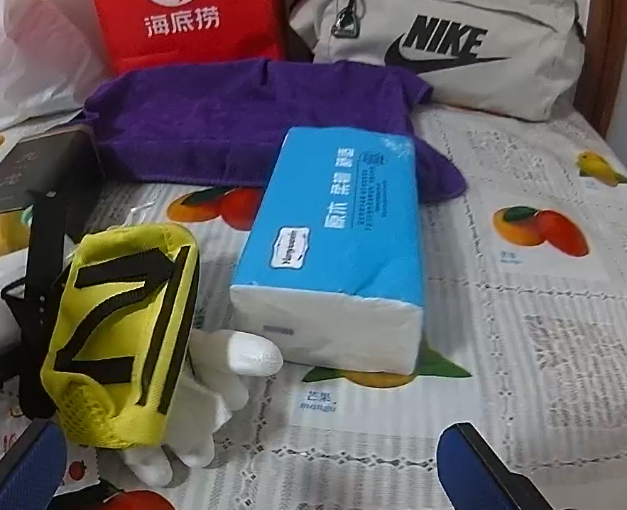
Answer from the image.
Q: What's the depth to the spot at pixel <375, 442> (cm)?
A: approx. 18.9 centimeters
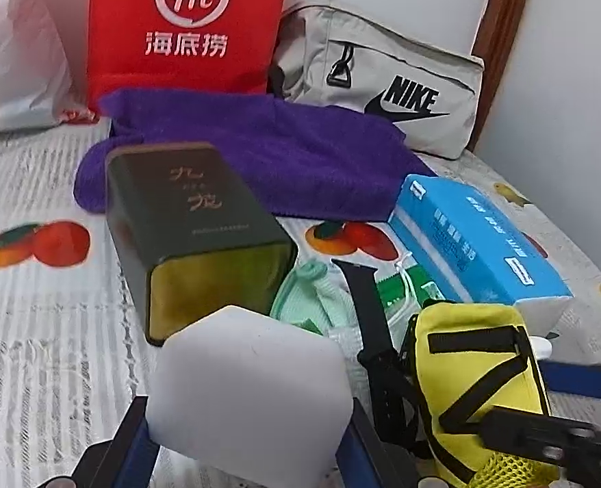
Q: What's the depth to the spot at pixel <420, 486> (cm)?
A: approx. 7.2 centimeters
